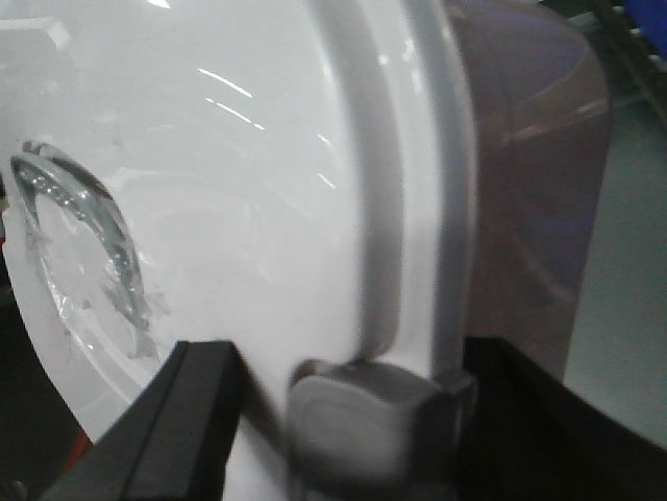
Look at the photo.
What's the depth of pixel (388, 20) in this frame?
approximately 0.074 metres

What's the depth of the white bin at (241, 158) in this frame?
approximately 0.092 metres

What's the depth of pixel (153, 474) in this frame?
approximately 0.071 metres

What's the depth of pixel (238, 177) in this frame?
approximately 0.095 metres

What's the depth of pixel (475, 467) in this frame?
approximately 0.080 metres

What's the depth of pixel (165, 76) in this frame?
approximately 0.100 metres

